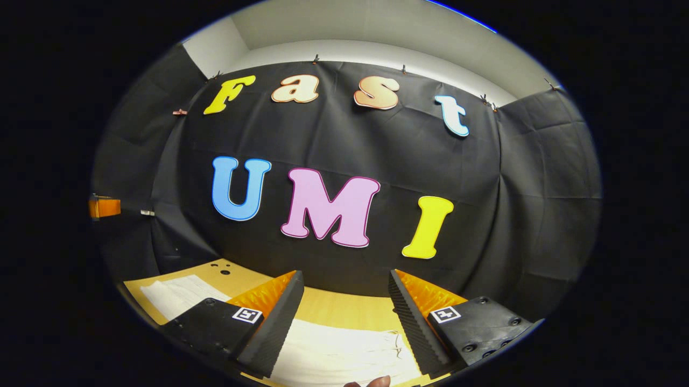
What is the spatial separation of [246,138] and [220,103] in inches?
13.47

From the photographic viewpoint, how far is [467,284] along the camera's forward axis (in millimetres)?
697

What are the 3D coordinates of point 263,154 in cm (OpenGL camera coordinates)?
(-35.6, 21.3, -66.7)

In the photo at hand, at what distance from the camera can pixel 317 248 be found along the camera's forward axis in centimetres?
68.4

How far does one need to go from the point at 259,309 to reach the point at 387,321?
720mm

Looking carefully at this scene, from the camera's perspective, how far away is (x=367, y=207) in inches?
26.02

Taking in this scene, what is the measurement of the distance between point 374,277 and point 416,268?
198 millimetres

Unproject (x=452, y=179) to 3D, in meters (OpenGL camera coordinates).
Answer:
(0.471, 0.093, -0.652)

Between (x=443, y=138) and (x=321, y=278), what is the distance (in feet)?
2.97

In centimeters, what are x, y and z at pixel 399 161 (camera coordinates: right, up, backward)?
(21.3, 16.4, -64.9)

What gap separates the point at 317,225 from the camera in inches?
26.37

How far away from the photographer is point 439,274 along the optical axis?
0.68 metres

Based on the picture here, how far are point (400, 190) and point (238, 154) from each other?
0.73 meters

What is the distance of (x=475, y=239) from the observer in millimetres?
667

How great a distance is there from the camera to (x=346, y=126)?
2.152 feet

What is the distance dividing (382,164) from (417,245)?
0.42 metres

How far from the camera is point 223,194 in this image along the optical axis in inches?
25.30

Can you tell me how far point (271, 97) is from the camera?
2.154 feet
